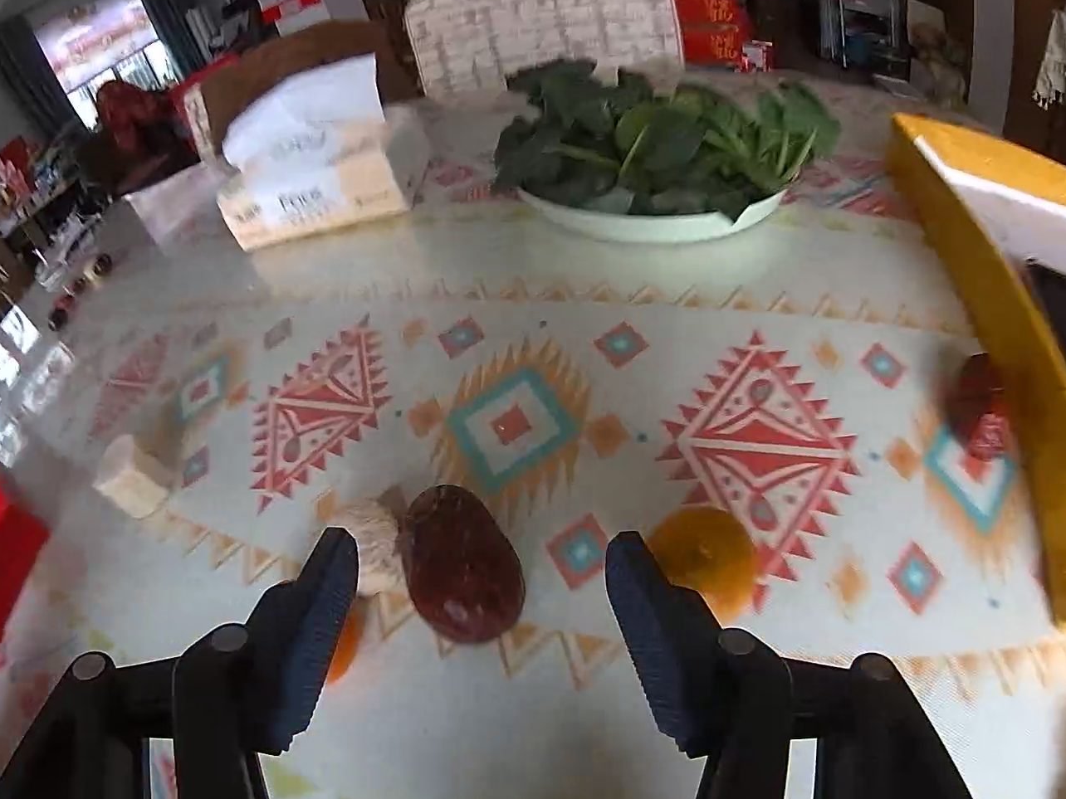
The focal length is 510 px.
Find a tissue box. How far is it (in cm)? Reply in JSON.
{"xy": [267, 206], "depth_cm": 31.2}
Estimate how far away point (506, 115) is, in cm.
40.0
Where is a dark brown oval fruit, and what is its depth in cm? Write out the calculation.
Pixel: (466, 577)
Edges: (409, 590), (508, 540)
Span in the image = √((508 − 409)² + (590 − 540)²) = 111 px
Real span ≈ 3.1 cm
Depth = focal length × real span ÷ span in the image = 510 × 3.1 ÷ 111 = 14.2 cm
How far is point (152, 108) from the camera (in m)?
2.511
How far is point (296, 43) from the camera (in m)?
0.661
